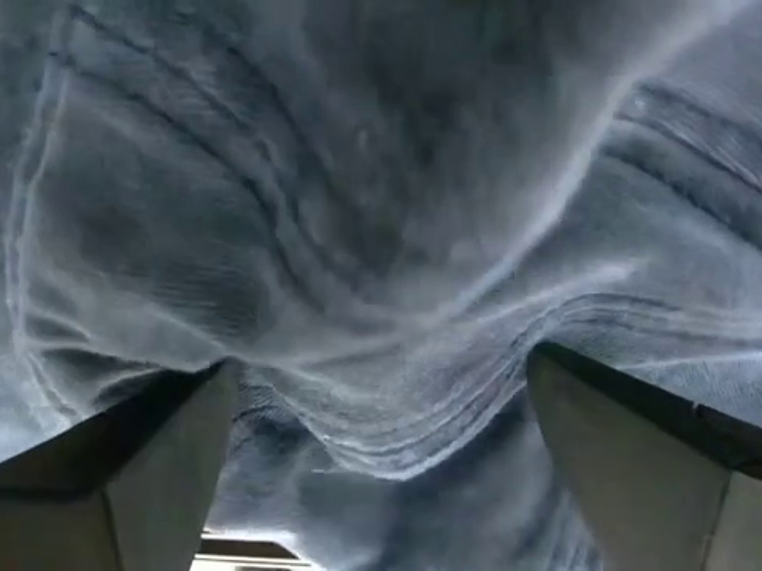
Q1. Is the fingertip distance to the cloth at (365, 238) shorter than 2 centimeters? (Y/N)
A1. N

